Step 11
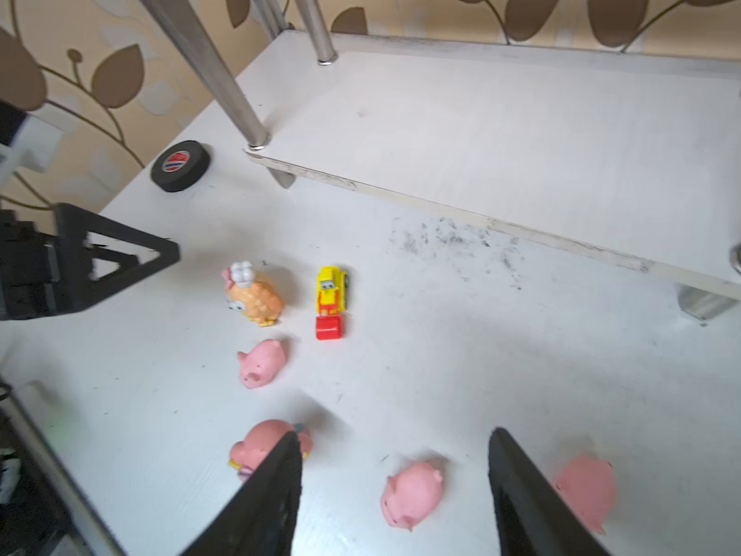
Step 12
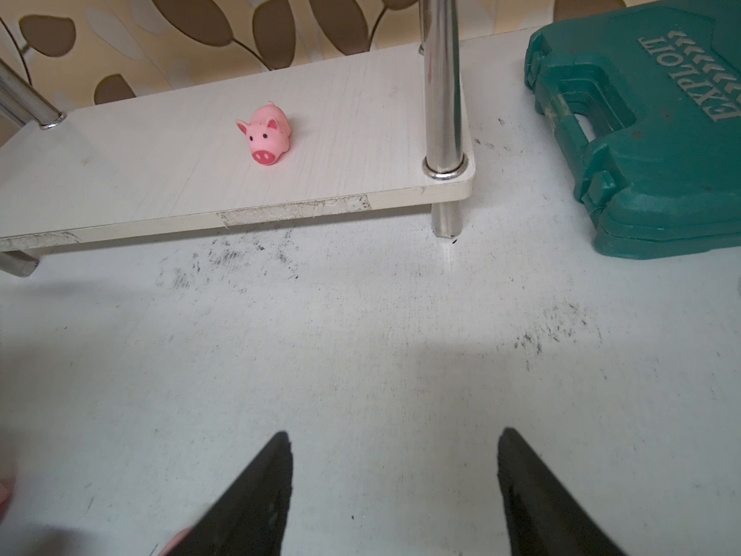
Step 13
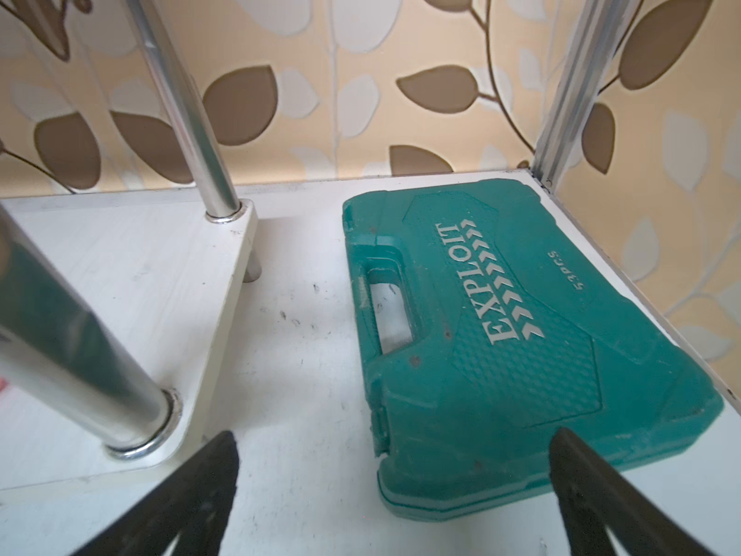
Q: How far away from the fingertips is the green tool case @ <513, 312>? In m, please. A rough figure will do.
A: 0.13 metres.
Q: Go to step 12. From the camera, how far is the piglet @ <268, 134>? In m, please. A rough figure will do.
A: 0.25 metres.
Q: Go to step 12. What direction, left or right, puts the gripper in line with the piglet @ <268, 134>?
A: Left.
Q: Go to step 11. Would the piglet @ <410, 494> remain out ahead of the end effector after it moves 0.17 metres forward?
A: Nope.
